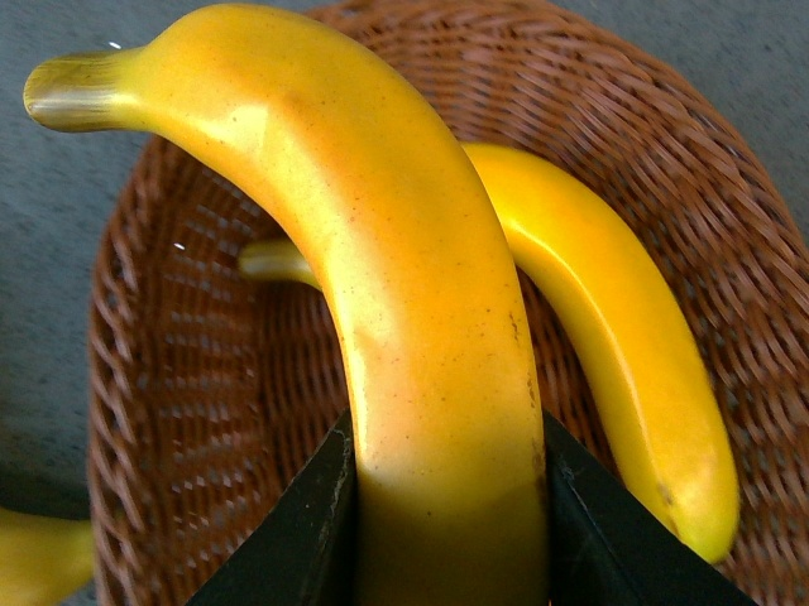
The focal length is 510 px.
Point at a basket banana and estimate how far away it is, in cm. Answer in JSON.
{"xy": [608, 316], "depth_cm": 17.5}
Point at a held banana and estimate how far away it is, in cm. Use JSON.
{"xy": [378, 251], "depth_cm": 8.1}
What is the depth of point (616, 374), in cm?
17.5
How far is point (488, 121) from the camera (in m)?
0.224
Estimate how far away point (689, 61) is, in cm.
27.1
